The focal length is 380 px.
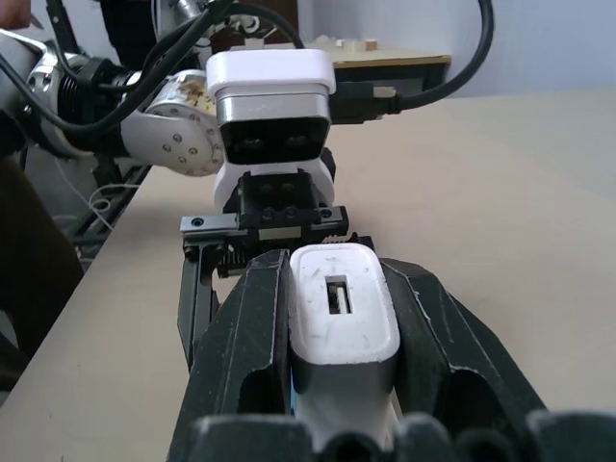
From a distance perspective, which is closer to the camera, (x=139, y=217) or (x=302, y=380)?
(x=302, y=380)

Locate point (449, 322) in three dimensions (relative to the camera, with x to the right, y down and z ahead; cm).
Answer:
(2.5, 1.6, 6.6)

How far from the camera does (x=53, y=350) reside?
195 mm

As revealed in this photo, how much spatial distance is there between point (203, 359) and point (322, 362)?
0.91 inches

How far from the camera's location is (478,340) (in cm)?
6.3

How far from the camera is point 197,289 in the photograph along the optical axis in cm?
16.1

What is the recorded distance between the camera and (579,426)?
0.046 m

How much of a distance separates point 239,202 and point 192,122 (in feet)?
0.271

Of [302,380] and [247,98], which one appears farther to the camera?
[247,98]

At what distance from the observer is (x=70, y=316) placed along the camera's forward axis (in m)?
0.218

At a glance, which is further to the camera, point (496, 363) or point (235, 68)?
point (235, 68)

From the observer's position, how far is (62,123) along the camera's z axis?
19.6 cm

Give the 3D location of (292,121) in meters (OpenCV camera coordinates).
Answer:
(-0.004, -0.042, 0.145)

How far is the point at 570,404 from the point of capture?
151 millimetres

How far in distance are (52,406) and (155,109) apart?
0.550 feet

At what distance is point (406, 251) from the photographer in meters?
0.253

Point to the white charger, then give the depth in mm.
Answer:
[339, 314], 79 mm

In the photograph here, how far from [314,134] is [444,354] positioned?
115mm
